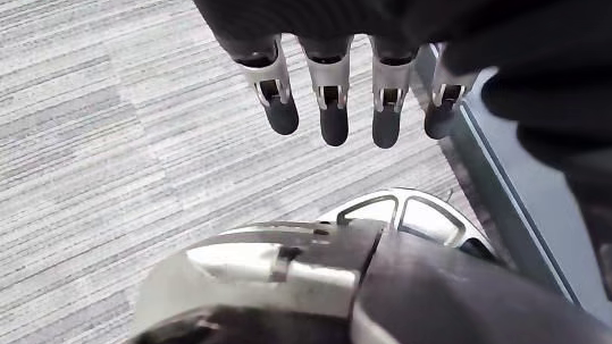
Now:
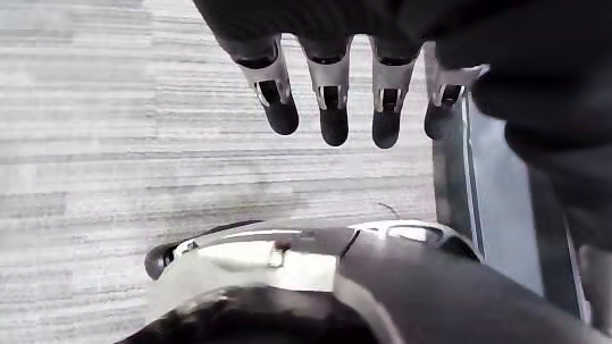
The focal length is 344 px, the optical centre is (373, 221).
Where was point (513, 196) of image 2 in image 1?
hidden
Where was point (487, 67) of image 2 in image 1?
on the gripper
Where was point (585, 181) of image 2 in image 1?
on the gripper
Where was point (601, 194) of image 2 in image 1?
on the gripper
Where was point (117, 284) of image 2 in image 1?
out of view
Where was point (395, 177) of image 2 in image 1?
[405, 160]
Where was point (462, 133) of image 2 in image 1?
hidden
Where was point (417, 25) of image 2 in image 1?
on the gripper
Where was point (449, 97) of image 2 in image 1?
on the gripper
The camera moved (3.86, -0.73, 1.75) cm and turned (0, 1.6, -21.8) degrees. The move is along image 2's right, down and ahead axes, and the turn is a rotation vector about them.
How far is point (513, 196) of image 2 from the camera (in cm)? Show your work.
In image 1: hidden, so can't triangulate
Estimated depth ~ 53.5 cm
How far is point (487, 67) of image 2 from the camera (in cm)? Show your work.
In image 1: it moves with the camera, so can't triangulate
Estimated depth ~ 7.0 cm
